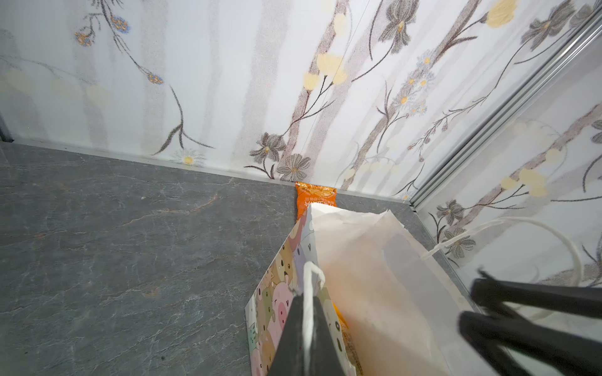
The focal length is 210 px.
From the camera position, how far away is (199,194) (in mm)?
474

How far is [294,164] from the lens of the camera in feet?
2.11

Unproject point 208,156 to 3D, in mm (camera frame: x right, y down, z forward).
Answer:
(-260, -72, 547)

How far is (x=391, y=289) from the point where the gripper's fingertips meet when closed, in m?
0.22

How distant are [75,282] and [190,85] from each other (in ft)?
1.18

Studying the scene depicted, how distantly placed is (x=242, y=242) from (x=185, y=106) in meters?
0.30

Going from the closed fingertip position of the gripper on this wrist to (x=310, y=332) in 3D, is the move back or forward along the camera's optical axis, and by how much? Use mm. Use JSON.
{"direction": "back", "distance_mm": 24}

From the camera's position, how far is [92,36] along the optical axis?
0.35m

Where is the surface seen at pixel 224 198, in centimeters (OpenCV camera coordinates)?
(-19.9, 2.7, 49.8)

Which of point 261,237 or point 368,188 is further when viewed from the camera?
point 368,188

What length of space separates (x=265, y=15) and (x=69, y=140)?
46.9 centimetres

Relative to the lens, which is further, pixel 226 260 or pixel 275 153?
pixel 275 153

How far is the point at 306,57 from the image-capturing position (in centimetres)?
45.7

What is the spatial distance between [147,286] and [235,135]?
0.34m

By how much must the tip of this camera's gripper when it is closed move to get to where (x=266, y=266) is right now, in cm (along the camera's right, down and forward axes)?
(-8.3, 10.3, 33.6)

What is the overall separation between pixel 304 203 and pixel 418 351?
0.39m

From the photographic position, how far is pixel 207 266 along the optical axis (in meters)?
0.38

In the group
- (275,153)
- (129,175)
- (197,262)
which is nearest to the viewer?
(197,262)

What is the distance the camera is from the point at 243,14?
38.0 centimetres

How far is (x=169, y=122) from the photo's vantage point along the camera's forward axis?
467 millimetres

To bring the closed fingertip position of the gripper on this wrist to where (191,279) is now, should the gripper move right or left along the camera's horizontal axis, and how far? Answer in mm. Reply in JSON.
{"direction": "left", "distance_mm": 198}

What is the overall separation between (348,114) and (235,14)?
333 millimetres

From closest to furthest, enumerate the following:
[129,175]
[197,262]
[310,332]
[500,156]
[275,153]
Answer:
[310,332] < [197,262] < [129,175] < [275,153] < [500,156]

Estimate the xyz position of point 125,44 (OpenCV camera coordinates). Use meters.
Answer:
(-0.316, -0.229, 0.364)

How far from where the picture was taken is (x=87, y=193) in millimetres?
377

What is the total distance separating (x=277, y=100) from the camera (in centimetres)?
50.2

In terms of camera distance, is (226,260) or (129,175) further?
(129,175)
